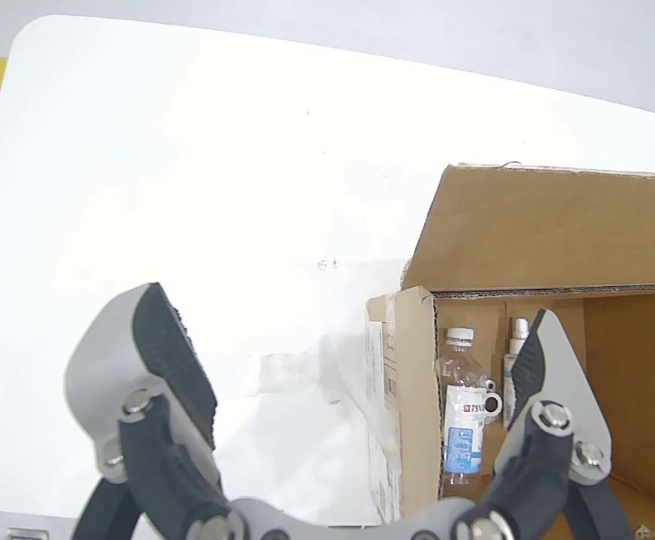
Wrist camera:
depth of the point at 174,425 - 8.4 cm
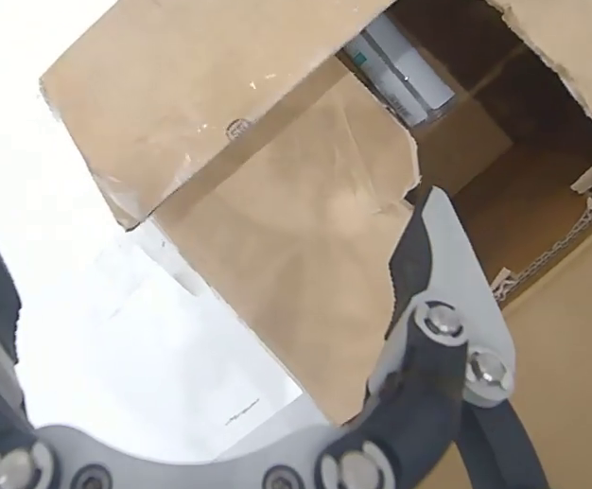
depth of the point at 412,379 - 8.4 cm
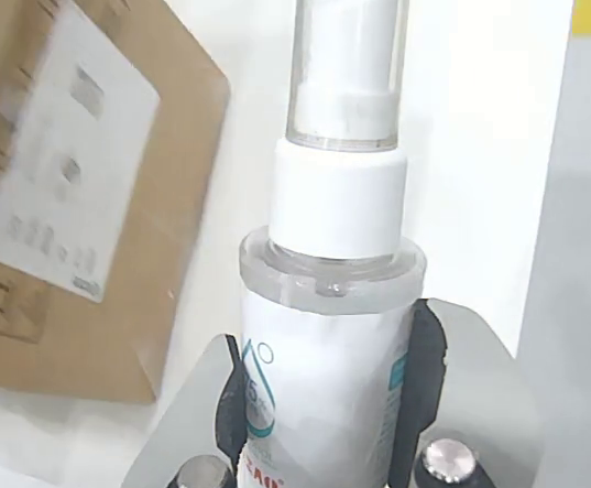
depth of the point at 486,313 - 28.3 cm
